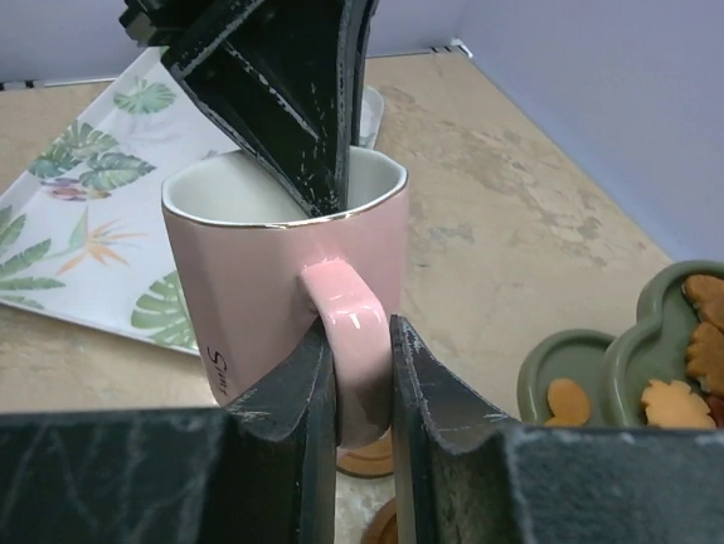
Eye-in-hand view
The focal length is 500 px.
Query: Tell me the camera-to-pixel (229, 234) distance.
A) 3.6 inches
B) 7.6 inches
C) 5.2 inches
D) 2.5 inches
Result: C
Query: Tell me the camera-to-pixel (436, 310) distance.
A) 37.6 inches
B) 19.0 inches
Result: B
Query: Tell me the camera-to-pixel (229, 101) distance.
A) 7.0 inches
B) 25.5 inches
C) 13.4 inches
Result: A
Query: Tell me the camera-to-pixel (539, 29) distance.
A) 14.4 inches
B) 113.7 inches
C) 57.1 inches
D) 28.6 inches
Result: D
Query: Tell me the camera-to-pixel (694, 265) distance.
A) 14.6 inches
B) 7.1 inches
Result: A
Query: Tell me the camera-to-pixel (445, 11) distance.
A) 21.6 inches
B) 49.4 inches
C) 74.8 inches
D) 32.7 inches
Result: D
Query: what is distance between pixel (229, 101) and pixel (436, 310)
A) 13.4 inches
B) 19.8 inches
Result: A
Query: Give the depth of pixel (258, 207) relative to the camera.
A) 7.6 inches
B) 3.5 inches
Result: A
